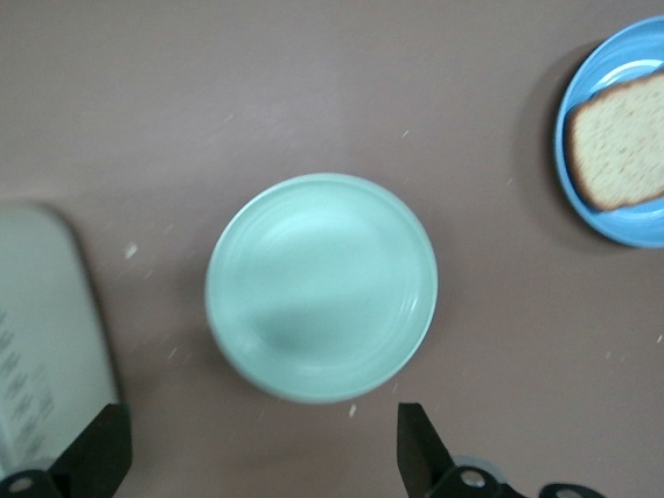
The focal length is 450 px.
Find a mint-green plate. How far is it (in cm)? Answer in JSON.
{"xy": [322, 283], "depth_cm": 40.7}
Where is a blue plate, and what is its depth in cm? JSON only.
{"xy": [631, 55], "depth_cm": 39.5}
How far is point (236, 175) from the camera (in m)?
0.398
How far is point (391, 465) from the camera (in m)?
0.442
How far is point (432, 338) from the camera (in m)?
0.429
